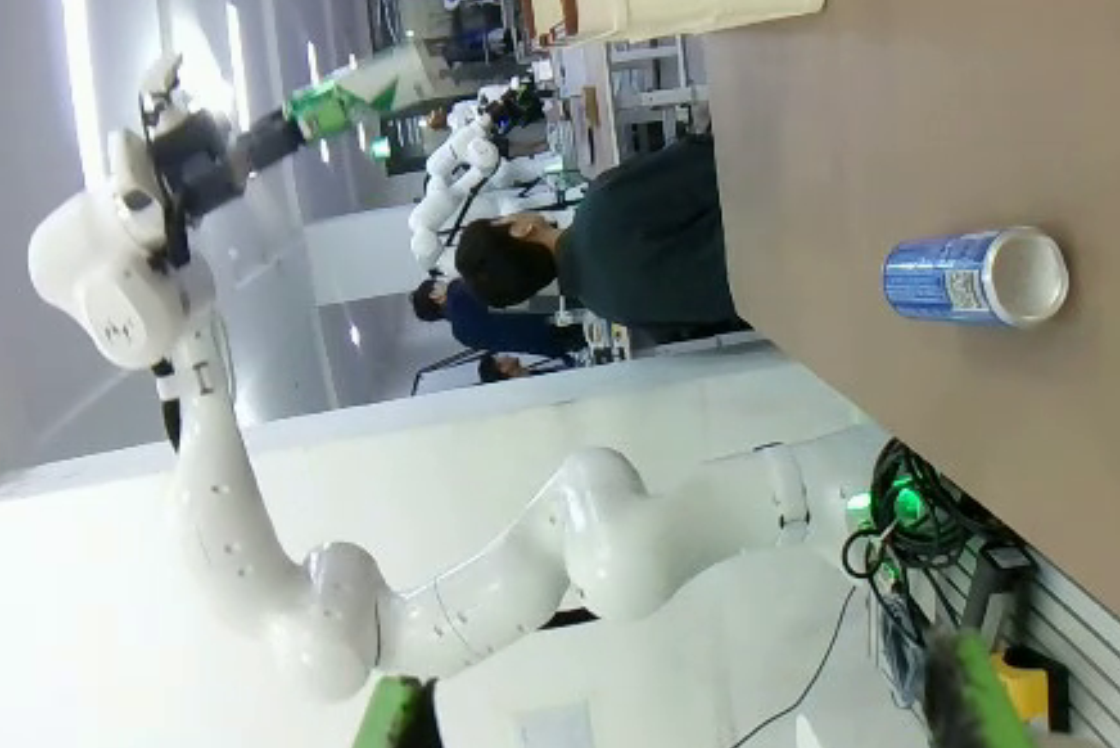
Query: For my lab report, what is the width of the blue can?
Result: 1.9 inches
